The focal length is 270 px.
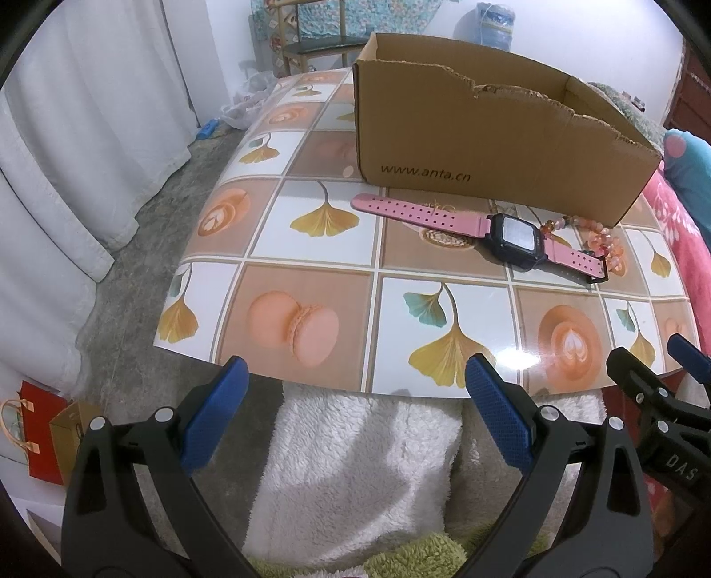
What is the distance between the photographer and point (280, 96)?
401 mm

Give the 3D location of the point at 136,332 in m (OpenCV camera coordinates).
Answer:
(-0.739, 0.167, 0.676)

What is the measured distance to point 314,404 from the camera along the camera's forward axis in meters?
0.153

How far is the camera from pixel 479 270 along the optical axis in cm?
18.6

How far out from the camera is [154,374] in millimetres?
611

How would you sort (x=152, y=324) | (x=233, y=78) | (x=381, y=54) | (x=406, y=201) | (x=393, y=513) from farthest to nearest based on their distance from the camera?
(x=233, y=78)
(x=152, y=324)
(x=381, y=54)
(x=406, y=201)
(x=393, y=513)

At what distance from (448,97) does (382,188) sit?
0.342 feet

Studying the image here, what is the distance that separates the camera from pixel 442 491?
128 millimetres

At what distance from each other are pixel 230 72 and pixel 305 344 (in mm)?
1718

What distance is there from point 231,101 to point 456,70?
1.466m

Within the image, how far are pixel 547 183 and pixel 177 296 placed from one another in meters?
0.333

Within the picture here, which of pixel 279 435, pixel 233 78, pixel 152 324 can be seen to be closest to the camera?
pixel 279 435

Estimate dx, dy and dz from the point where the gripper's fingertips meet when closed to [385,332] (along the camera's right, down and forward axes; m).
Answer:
(0.017, -0.004, 0.035)

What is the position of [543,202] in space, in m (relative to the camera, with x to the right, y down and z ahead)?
(0.180, -0.078, 0.212)

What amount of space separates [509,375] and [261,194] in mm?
254

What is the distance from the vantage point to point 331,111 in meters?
0.333

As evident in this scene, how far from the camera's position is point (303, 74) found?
0.468 meters

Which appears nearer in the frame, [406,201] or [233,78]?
[406,201]

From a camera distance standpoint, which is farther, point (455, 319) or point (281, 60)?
point (281, 60)

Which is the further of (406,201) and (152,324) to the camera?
(152,324)

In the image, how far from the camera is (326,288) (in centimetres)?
18.3

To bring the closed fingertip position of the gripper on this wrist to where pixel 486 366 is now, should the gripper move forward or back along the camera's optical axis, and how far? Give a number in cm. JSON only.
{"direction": "back", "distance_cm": 3.7}

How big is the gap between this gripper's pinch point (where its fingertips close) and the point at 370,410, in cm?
4.4

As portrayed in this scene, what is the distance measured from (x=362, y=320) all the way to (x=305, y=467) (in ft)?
0.333

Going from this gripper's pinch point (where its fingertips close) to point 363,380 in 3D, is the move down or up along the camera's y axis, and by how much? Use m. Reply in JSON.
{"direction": "down", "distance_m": 0.022}

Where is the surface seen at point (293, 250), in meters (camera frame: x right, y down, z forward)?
(-0.049, -0.024, 0.201)

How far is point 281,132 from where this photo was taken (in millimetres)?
305
